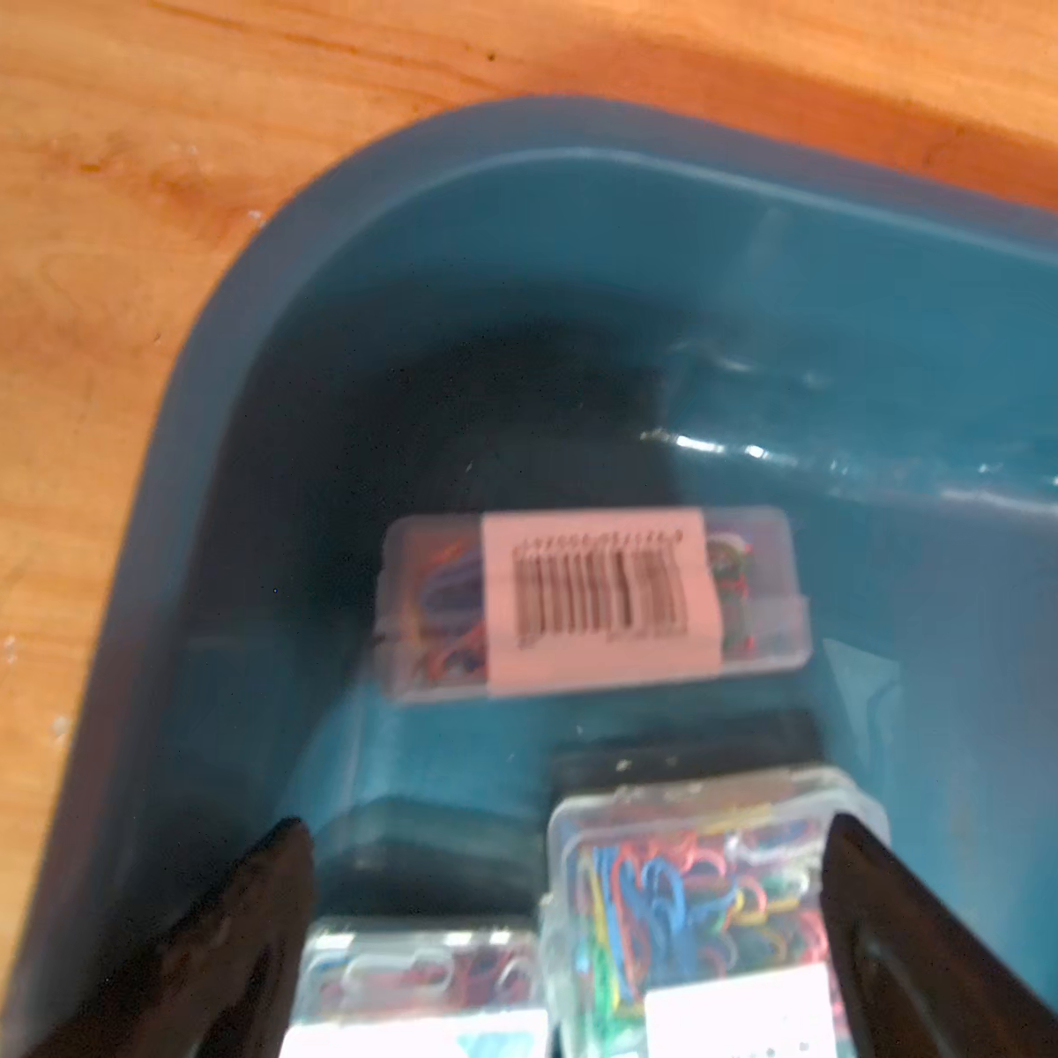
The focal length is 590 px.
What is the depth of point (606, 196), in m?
0.080
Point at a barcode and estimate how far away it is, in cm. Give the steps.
Location: (605, 589)
Opposite edges: (515, 598), (682, 586)
Span in pixels = sqrt((682 - 515)^2 + (598 - 586)^2) = 167 px
True span ≈ 2.6 cm
Distance from the camera = focal length * true span / span in pixels = 590 * 2.6 / 167 = 9.2 cm
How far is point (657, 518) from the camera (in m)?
0.096
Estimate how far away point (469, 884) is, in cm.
13.1
